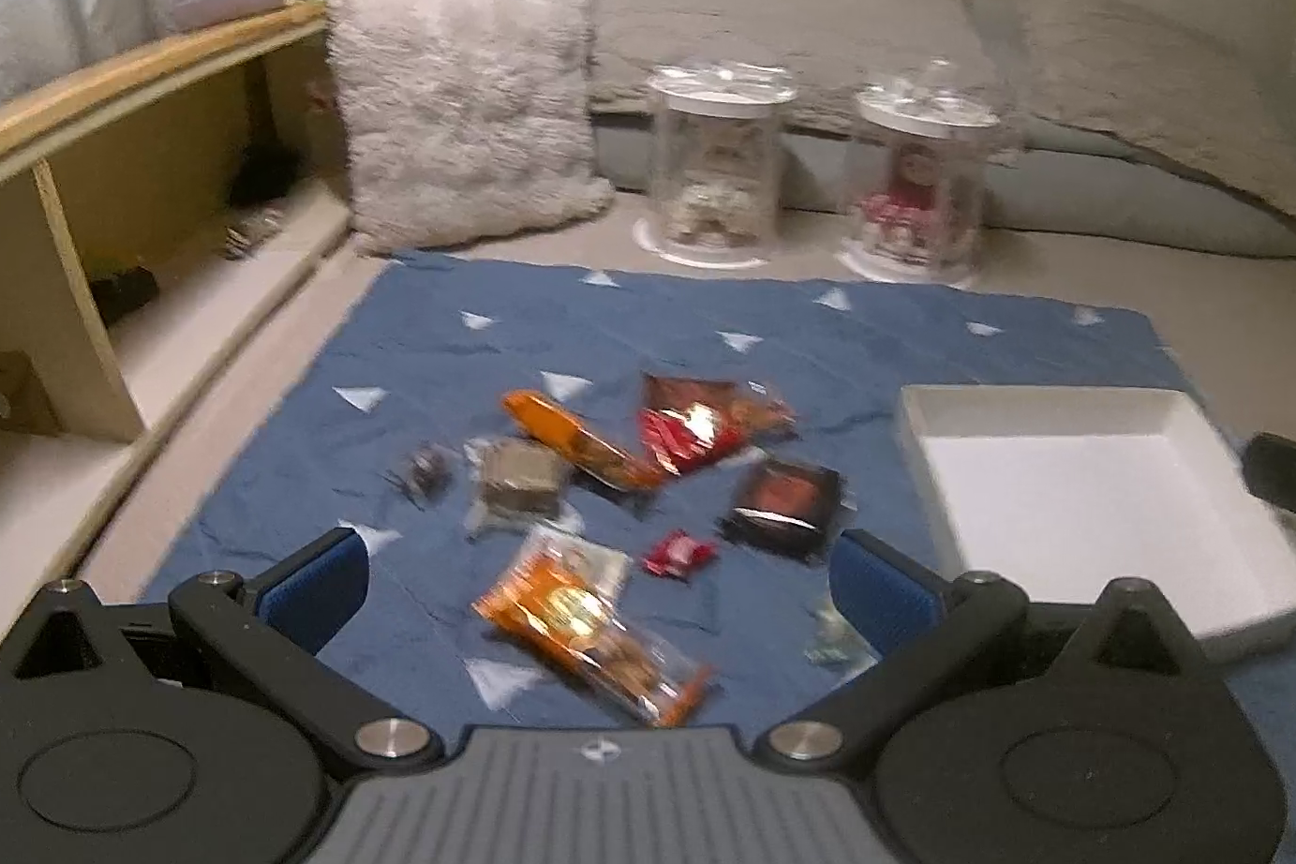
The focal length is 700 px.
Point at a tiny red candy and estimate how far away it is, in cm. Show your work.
Pixel: (677, 554)
Edge pixels: (654, 575), (700, 540)
Size in pixels = sqrt((700 - 654)^2 + (575 - 540)^2) = 58 px
Physical size ≈ 3.9 cm
Distance from the camera = focal length * physical size / size in pixels = 700 * 3.9 / 58 = 47.1 cm
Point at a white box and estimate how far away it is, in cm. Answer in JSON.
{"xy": [1071, 502], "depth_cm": 47.0}
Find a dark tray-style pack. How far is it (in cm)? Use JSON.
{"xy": [782, 499], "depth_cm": 47.4}
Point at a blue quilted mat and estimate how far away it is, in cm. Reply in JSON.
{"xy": [695, 335], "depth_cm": 68.0}
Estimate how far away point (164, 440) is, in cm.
52.3
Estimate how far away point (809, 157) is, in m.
0.952
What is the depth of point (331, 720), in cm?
6.2
